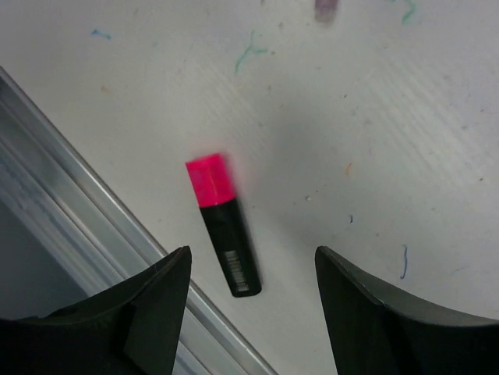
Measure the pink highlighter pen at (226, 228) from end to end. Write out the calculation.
Actual size ≈ 10.4 cm
Edges: (203, 157), (248, 295)
Size in pixels = √((248 - 203)² + (295 - 157)²) = 145 px
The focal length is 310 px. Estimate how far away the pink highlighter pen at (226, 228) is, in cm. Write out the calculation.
Distance from the camera = focal length · actual size / size in pixels = 310 · 10.4 / 145 = 22.2 cm
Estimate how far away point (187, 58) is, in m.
0.202
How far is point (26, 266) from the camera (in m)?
0.289
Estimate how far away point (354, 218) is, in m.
0.201
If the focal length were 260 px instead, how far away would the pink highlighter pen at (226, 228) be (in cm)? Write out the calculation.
Distance from the camera = focal length · actual size / size in pixels = 260 · 10.4 / 145 = 18.6 cm
